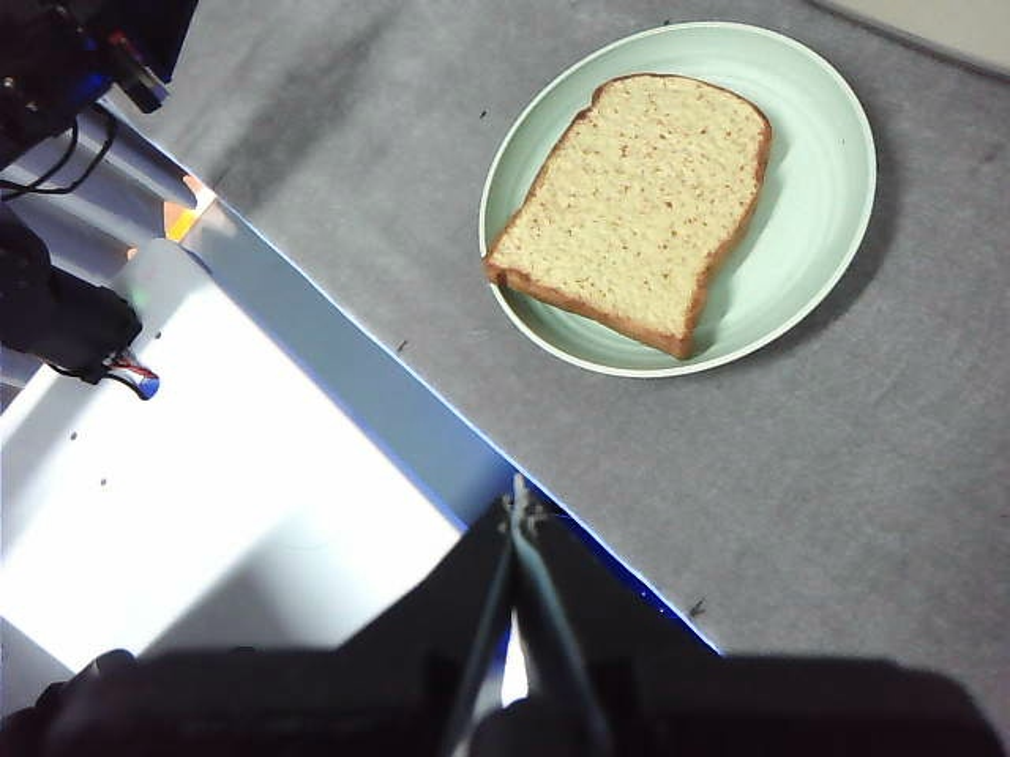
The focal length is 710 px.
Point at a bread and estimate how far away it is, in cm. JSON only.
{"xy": [619, 237], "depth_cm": 35.5}
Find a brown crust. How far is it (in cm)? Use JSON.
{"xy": [507, 276], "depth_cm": 36.8}
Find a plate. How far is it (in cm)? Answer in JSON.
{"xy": [797, 248], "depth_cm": 34.6}
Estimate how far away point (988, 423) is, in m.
0.297
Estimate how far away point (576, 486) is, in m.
0.358
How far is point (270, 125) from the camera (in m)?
0.516
